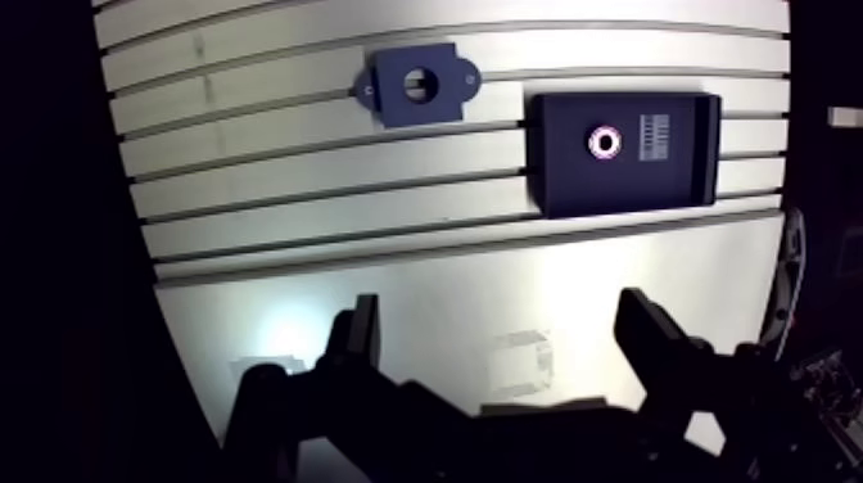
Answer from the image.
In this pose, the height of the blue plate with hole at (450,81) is 2.7cm.
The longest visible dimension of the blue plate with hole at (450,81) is 12.1cm.
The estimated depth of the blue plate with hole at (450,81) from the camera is 43.5cm.
